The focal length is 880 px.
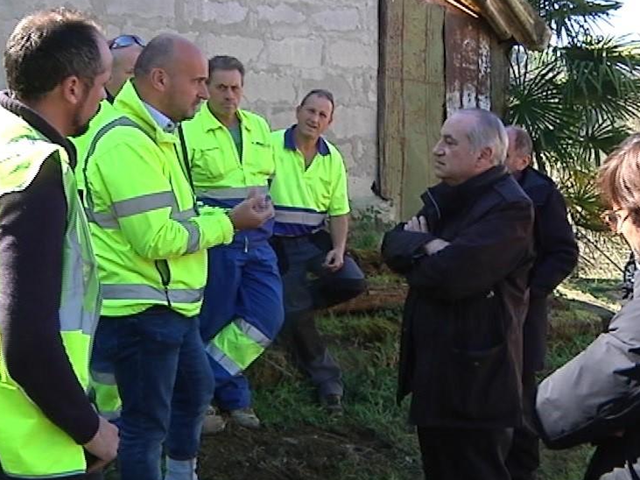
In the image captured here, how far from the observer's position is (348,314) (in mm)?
6320

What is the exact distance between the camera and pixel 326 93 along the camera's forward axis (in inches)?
201

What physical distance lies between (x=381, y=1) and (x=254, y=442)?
4524 mm

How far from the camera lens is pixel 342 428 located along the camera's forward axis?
5109 millimetres

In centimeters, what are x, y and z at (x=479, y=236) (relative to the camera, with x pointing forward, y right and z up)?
(335, 61, 1)

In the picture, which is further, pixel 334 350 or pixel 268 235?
pixel 334 350

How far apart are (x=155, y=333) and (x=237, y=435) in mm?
1675

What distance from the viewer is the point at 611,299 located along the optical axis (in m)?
11.2

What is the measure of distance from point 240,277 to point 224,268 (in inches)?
3.9

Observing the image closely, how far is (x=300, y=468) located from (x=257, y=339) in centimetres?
73

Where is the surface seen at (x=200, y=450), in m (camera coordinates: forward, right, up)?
(4.41, -0.60, -1.05)

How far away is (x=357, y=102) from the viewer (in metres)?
7.68

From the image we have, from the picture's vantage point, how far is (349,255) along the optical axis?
20.1 feet

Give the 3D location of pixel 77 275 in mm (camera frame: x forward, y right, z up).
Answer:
(2083, -571, -84)

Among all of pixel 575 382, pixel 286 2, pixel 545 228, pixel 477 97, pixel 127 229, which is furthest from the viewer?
pixel 477 97

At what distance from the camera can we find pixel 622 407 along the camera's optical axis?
6.64 ft

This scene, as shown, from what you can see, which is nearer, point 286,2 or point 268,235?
point 268,235

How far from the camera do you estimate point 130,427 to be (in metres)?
3.20

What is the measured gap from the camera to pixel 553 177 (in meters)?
9.97

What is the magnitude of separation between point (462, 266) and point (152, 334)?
46.0 inches

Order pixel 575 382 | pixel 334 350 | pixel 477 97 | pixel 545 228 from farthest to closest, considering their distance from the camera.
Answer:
1. pixel 477 97
2. pixel 334 350
3. pixel 545 228
4. pixel 575 382

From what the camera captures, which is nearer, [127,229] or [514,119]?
[127,229]

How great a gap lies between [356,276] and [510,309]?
1.83 meters
